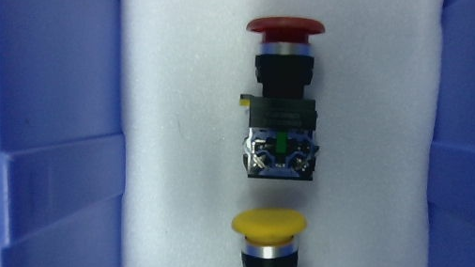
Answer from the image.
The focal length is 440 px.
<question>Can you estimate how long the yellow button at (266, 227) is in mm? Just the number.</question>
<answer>36</answer>
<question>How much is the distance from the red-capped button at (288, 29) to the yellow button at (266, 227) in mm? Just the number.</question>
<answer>95</answer>
